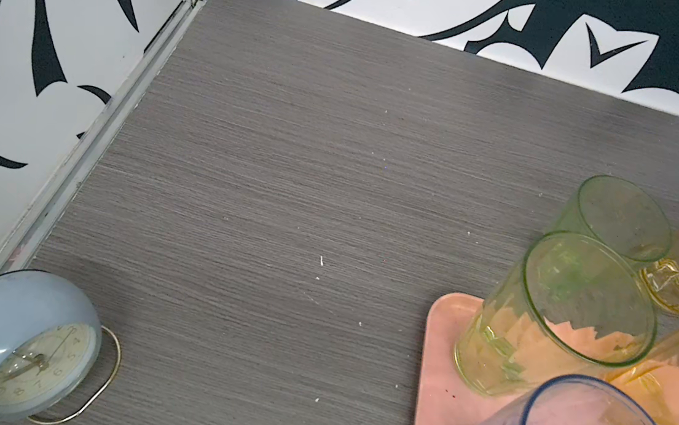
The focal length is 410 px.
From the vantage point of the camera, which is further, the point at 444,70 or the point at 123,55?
the point at 444,70

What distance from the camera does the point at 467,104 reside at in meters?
0.566

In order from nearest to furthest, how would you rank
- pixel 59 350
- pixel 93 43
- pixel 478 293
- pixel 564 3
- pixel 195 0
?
1. pixel 59 350
2. pixel 478 293
3. pixel 93 43
4. pixel 564 3
5. pixel 195 0

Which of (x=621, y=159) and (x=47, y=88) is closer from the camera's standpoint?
(x=47, y=88)

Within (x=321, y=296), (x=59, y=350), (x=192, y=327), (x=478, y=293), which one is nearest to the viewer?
(x=59, y=350)

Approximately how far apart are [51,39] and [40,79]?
0.127 ft

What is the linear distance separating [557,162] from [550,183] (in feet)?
0.134

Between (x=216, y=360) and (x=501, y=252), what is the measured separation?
303 millimetres

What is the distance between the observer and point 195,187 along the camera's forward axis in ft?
1.390

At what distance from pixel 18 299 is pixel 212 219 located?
18.3 centimetres

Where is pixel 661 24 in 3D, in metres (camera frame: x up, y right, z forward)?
(0.231, 0.427, 0.583)

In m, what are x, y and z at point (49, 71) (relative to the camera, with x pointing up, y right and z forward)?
(0.134, -0.298, 0.422)

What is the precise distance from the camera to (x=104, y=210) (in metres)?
0.393

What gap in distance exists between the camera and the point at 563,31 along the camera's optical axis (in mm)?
611

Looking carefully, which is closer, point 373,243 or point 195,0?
point 373,243

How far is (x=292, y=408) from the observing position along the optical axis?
322mm

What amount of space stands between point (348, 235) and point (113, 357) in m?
0.234

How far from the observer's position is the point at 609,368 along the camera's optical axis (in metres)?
0.232

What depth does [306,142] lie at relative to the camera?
1.582 feet

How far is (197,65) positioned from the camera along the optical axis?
52.5 cm

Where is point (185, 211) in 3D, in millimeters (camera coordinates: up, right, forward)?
(0, -154, 407)

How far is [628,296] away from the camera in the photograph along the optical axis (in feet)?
0.866

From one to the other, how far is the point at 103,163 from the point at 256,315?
225 mm
